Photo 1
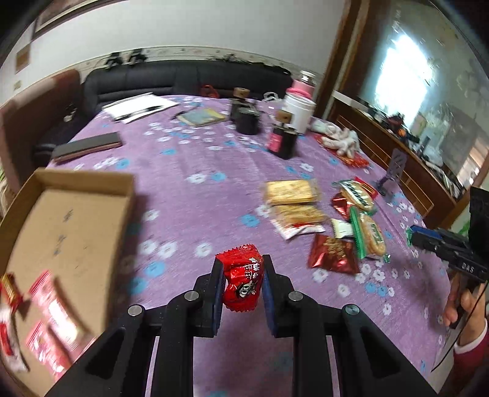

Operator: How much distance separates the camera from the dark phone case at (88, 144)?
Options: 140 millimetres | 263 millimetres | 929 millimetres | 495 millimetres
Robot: 263 millimetres
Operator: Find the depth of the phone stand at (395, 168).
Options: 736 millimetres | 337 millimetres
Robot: 337 millimetres
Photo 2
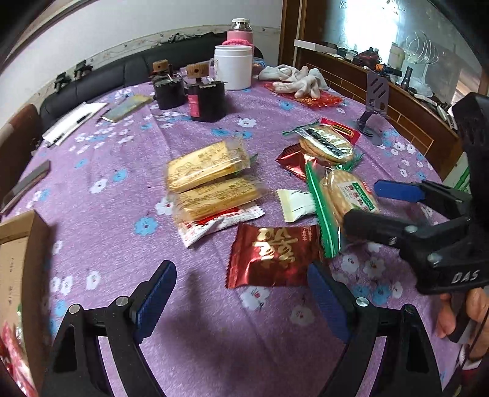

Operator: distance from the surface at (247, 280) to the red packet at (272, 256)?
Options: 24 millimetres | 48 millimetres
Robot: 24 millimetres
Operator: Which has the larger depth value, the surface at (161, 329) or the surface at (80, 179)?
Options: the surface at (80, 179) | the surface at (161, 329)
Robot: the surface at (80, 179)
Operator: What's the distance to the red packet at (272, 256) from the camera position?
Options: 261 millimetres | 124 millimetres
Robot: 124 millimetres
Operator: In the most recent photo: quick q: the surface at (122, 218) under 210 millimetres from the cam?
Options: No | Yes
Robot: Yes
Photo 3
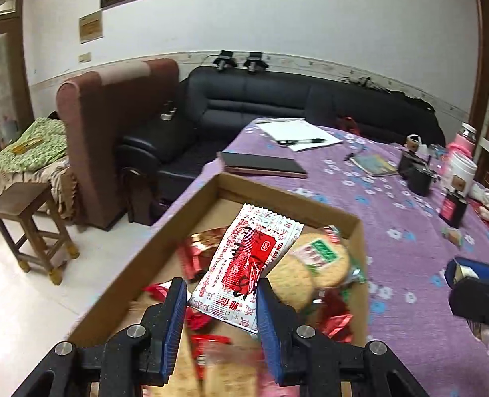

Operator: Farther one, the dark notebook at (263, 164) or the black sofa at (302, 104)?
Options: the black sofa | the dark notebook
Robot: the black sofa
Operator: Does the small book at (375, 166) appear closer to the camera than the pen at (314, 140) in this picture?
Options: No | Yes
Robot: Yes
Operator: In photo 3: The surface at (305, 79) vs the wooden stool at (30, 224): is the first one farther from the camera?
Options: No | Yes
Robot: Yes
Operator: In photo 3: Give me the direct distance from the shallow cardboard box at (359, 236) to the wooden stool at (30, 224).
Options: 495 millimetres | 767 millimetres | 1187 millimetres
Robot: 1187 millimetres
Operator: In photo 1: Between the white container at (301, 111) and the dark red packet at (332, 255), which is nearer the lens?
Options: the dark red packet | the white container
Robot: the dark red packet
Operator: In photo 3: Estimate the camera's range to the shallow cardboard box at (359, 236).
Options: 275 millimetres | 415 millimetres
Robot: 275 millimetres
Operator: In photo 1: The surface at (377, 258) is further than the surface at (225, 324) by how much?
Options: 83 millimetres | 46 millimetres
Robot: 83 millimetres
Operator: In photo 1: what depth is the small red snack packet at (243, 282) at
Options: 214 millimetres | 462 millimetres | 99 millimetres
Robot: 99 millimetres
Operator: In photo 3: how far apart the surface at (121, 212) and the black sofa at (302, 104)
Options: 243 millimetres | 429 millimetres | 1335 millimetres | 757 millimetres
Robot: 1335 millimetres
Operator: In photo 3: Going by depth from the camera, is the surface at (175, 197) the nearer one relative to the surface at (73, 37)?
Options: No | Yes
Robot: Yes
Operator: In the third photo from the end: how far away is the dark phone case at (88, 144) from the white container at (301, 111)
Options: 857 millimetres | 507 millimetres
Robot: 507 millimetres
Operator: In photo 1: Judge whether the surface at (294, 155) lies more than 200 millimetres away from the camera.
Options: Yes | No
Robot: Yes
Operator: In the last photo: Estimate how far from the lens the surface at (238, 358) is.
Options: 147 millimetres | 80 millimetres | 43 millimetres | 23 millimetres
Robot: 147 millimetres
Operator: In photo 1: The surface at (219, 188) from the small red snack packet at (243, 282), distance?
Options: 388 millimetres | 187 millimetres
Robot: 187 millimetres
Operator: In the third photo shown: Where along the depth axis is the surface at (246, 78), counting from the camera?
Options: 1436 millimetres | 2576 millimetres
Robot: 1436 millimetres
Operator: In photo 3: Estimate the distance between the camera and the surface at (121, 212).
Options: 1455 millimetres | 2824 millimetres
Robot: 1455 millimetres
